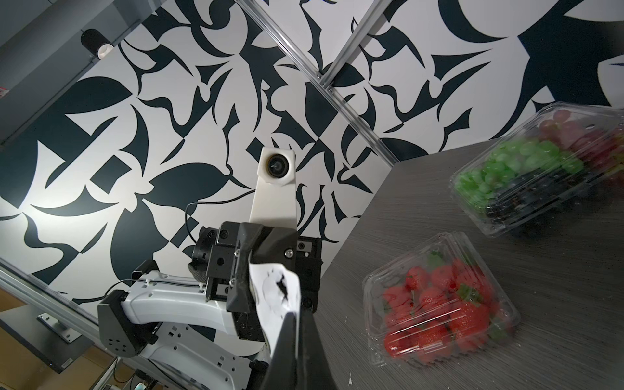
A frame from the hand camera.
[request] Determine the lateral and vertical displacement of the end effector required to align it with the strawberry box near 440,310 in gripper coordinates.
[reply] right 7.8 inches, then down 7.3 inches
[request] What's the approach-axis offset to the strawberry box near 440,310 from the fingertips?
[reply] approximately 5.9 inches
